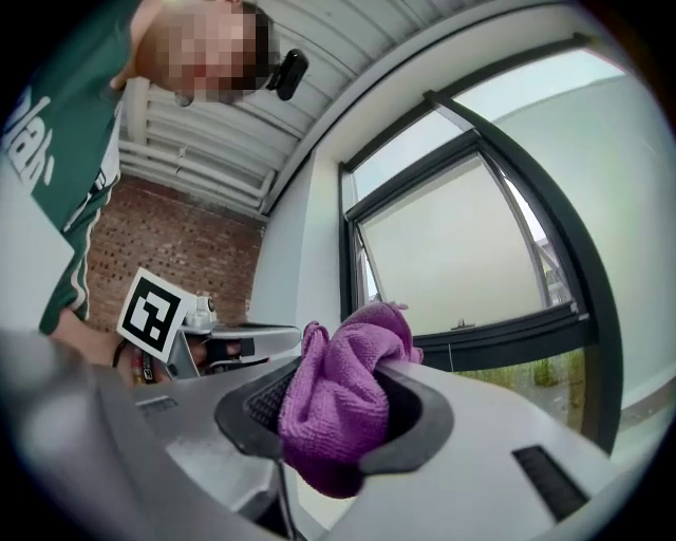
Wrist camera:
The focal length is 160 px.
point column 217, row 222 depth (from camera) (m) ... 1.5
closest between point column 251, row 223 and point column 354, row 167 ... point column 354, row 167
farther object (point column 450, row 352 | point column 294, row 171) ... point column 294, row 171
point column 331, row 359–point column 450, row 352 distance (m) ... 0.5
